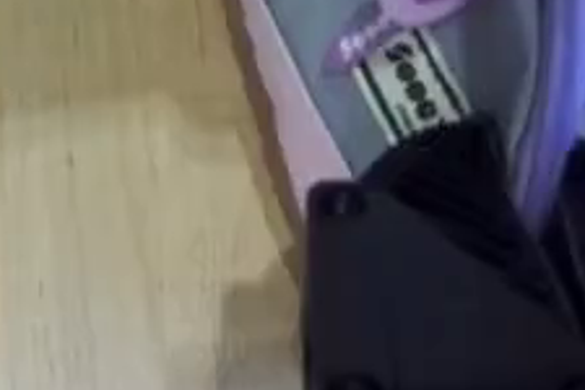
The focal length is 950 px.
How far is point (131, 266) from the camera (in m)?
0.243
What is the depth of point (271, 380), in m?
0.235
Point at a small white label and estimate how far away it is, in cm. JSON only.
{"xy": [406, 79], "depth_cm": 19.8}
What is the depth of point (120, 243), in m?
0.246
